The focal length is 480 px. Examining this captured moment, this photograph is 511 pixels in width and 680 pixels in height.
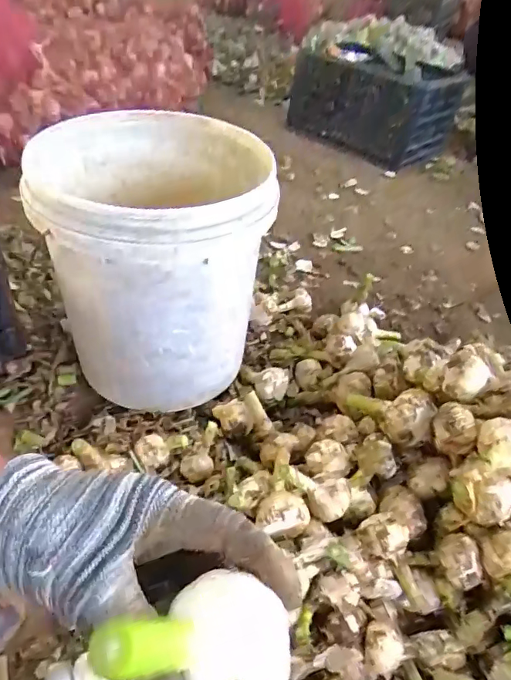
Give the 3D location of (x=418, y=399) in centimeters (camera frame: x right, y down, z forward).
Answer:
(19.5, 7.2, 57.7)

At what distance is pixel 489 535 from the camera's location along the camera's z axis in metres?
0.519

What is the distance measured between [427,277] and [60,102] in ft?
3.043

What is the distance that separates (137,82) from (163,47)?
0.595 ft

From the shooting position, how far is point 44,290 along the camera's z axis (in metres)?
0.847

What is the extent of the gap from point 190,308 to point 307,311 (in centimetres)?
39.0

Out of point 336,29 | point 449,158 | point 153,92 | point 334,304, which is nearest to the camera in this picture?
point 334,304

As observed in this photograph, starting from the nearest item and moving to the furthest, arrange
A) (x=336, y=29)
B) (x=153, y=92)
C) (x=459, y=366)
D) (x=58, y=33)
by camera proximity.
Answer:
1. (x=459, y=366)
2. (x=58, y=33)
3. (x=153, y=92)
4. (x=336, y=29)

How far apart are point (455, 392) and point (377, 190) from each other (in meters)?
0.905

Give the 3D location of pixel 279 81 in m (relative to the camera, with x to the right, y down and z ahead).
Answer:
(0.088, -0.950, 1.804)

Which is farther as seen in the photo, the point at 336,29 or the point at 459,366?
the point at 336,29

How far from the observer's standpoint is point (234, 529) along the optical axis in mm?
219

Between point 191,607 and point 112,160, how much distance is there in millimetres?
629

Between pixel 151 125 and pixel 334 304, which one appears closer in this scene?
pixel 151 125

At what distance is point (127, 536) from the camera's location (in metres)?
0.210

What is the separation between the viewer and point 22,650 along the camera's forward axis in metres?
0.475

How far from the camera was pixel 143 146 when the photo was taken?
0.687 m

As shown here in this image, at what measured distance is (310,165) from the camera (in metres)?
1.431

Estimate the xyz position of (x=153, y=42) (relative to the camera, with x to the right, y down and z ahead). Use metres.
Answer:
(-0.282, -0.819, 1.342)

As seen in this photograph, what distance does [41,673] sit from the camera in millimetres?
456

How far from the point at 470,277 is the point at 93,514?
103.5 cm

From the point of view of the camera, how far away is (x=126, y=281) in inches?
20.42

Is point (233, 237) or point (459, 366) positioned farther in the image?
point (459, 366)
